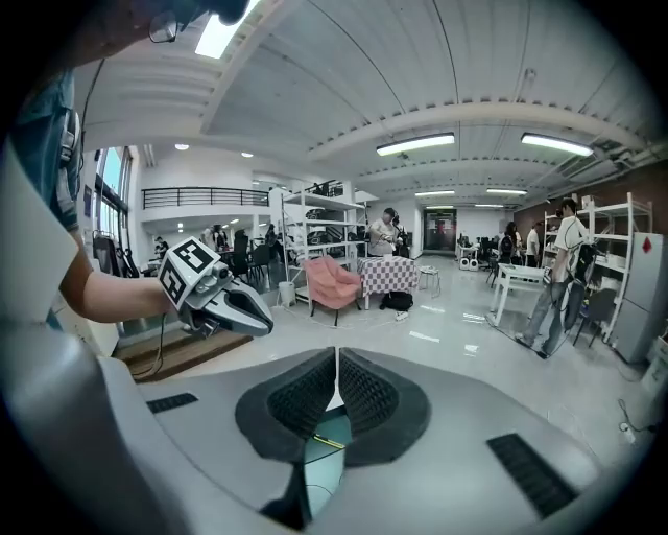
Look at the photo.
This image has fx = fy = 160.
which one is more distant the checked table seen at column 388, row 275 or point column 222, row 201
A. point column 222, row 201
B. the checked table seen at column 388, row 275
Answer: A.
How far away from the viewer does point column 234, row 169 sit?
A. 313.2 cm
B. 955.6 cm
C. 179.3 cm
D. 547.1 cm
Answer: B.
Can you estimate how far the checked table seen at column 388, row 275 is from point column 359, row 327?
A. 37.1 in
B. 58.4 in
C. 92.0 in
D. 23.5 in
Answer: B.
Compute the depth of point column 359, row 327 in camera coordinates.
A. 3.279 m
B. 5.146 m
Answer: A.
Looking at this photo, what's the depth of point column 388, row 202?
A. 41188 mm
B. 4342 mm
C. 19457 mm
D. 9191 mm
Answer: D.
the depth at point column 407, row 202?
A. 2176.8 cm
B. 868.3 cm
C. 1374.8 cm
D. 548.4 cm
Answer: B.
